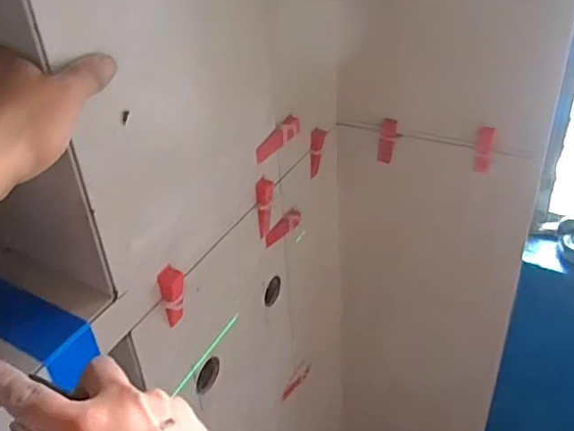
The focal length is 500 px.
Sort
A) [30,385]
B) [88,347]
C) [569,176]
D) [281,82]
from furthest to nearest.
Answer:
[569,176]
[281,82]
[88,347]
[30,385]

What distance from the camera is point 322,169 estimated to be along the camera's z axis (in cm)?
75.3

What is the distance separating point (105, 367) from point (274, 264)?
0.39 metres

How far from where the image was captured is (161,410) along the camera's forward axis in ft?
1.01

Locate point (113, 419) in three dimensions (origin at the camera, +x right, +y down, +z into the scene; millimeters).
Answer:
(-95, 110, 283)

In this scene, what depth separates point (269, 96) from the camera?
22.69 inches

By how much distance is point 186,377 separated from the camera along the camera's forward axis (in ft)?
1.86

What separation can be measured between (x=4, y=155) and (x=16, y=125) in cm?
2.0

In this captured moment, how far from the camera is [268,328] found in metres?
0.73

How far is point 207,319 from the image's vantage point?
57.6 cm

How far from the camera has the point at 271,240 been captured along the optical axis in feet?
2.16

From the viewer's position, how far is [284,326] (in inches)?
30.94

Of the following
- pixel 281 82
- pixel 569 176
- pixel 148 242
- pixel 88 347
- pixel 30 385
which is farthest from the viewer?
pixel 569 176

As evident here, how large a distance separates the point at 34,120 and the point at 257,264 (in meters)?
0.41

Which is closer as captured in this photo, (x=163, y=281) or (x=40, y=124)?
(x=40, y=124)

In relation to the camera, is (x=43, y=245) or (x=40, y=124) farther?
(x=43, y=245)

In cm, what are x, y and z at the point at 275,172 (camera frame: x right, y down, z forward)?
(-1.6, -5.5, 63.1)

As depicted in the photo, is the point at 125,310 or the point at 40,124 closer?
the point at 40,124

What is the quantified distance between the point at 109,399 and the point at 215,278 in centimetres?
27.5

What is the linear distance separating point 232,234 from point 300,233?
0.19 m

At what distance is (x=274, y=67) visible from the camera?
566mm

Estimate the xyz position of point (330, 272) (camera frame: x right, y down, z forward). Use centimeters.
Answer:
(7.4, 9.6, 89.5)

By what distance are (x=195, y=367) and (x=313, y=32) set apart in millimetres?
418
